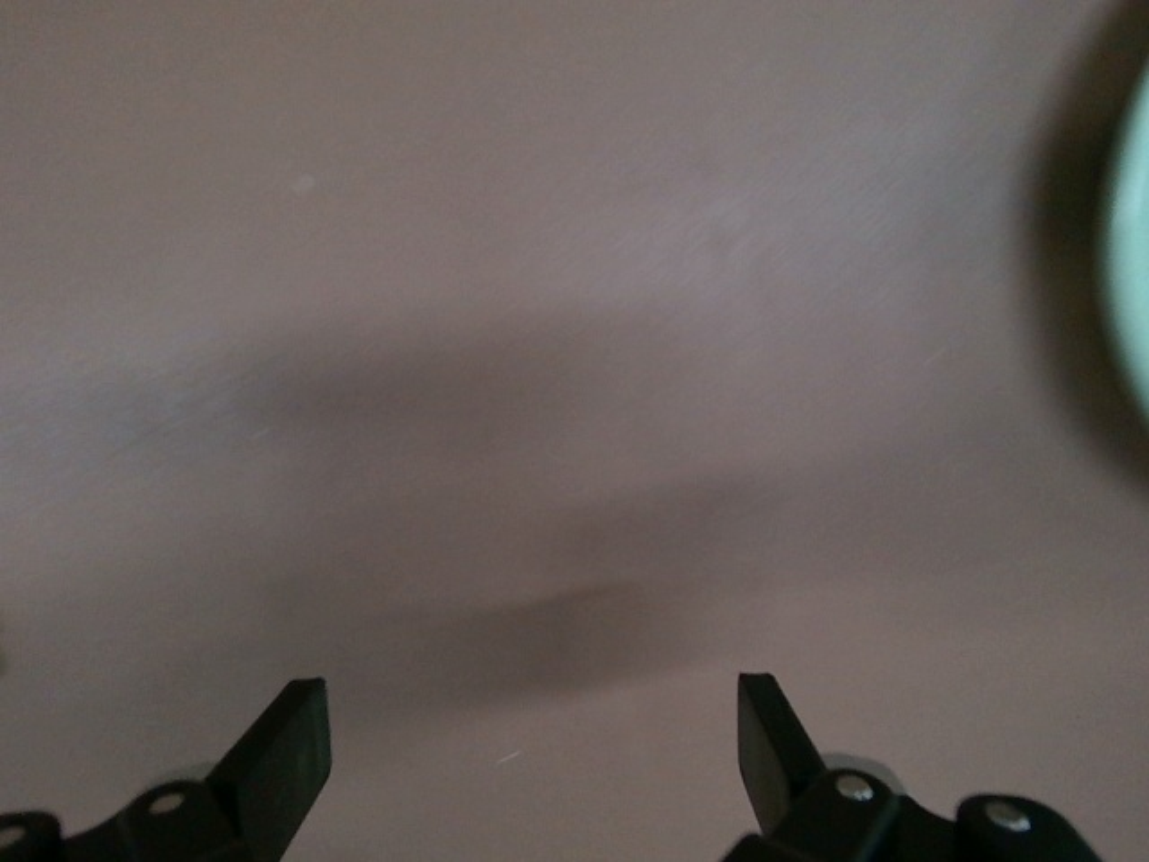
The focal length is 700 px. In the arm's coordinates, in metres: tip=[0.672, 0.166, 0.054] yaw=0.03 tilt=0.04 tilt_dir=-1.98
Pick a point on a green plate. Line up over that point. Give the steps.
Green plate: at (1122, 318)
Where the gripper would land: (546, 595)
Gap right in the picture ≈ 0.160 m
Gap up in the picture ≈ 0.085 m
Picture right, in the arm's axes = (cos(yaw), sin(yaw)) = (cos(0.03), sin(0.03)) = (1.000, 0.030)
Picture up, in the arm's axes = (-sin(yaw), cos(yaw)) = (-0.030, 1.000)
Move = gap right · picture right + gap up · picture up = 0.160 · (1.000, 0.030) + 0.085 · (-0.030, 1.000) = (0.157, 0.090) m
Goal = tip + move = (0.672, 0.166) + (0.157, 0.090) = (0.829, 0.256) m
Distance to move = √(0.157² + 0.090²) = 0.181 m
Already lined up (within 0.02 m)? 0.181 ≥ 0.02, so no
